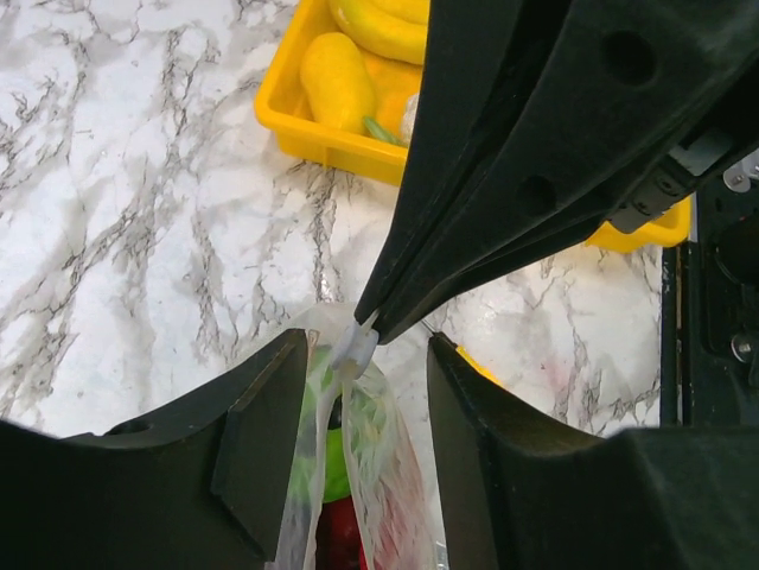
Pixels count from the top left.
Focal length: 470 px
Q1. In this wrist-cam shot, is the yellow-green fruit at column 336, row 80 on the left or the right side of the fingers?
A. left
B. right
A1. A

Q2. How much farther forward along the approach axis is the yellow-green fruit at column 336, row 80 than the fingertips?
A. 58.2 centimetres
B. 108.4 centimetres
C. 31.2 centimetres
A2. C

